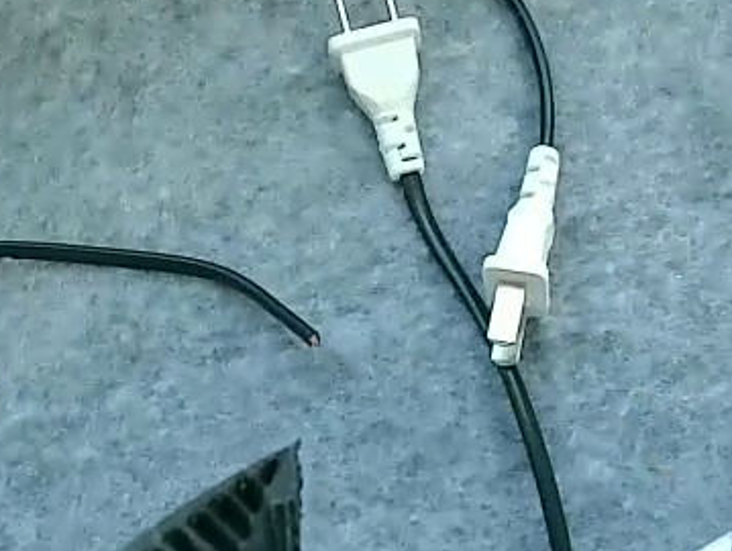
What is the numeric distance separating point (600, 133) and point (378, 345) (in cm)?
7.6

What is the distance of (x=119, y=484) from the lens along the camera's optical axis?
226 millimetres

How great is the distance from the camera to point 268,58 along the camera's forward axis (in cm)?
25.8

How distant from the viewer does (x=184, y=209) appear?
24.8 cm

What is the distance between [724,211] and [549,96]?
0.05m

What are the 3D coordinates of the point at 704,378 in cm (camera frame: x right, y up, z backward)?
(7.7, -2.4, -21.1)

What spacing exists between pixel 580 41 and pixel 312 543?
14.3 centimetres

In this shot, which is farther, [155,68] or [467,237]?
[155,68]

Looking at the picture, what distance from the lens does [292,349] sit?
230 mm

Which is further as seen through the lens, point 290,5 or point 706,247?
point 290,5

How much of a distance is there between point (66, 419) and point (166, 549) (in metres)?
0.14

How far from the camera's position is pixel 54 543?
22.4 cm

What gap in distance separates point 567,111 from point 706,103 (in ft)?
0.11

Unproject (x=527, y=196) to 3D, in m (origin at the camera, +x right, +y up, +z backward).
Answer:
(0.038, 0.019, -0.222)

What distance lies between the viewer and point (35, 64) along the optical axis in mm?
271

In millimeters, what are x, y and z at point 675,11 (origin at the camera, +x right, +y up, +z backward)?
(78, 66, -241)

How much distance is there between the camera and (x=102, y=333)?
24.0 cm

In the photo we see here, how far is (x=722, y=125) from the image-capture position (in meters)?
0.23

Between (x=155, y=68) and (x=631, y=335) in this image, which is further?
(x=155, y=68)

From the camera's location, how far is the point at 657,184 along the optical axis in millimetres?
227

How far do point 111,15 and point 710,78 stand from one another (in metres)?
0.17
